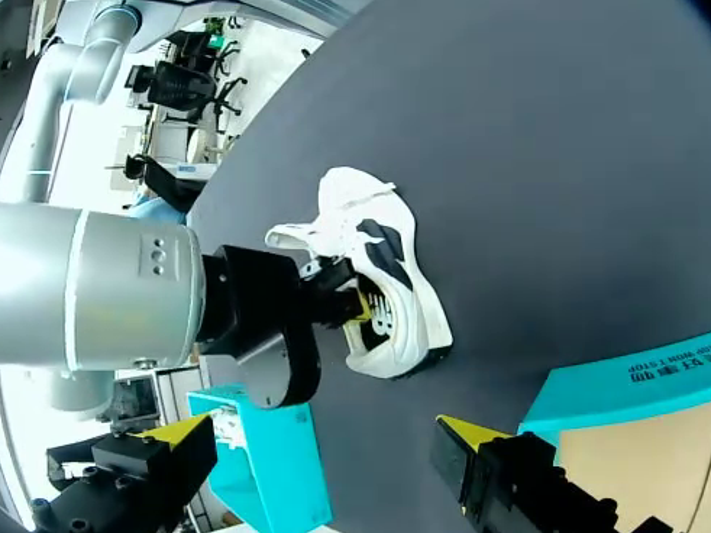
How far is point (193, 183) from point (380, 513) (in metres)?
2.869

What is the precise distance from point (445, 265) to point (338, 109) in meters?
0.332

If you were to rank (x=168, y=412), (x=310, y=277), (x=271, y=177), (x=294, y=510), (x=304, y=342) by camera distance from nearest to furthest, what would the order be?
(x=304, y=342)
(x=310, y=277)
(x=294, y=510)
(x=271, y=177)
(x=168, y=412)

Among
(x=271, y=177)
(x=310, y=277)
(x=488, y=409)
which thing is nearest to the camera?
(x=310, y=277)

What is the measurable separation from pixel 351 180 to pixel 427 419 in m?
0.322

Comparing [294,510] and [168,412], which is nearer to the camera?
[294,510]

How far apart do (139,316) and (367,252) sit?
23.6cm

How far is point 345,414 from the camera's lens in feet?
1.482

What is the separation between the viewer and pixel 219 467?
637mm

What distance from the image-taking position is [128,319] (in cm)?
12.0

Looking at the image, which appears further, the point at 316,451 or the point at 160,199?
the point at 160,199

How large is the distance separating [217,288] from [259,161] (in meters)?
0.573

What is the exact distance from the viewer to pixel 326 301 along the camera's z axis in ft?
0.858

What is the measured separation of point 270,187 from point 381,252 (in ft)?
1.296

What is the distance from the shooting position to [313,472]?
1.535 ft

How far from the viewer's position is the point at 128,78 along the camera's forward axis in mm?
2741

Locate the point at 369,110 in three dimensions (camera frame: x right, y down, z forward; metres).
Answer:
(0.027, -0.245, 0.436)

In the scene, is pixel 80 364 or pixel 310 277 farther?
pixel 310 277

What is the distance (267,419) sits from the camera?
0.446 meters

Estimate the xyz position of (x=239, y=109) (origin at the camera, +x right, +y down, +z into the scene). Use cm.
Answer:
(-108.1, -159.0, 258.3)

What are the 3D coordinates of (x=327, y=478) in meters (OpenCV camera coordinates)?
(-0.043, 0.394, 0.471)

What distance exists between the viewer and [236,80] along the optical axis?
8.368 ft

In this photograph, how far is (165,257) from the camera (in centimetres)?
14.1
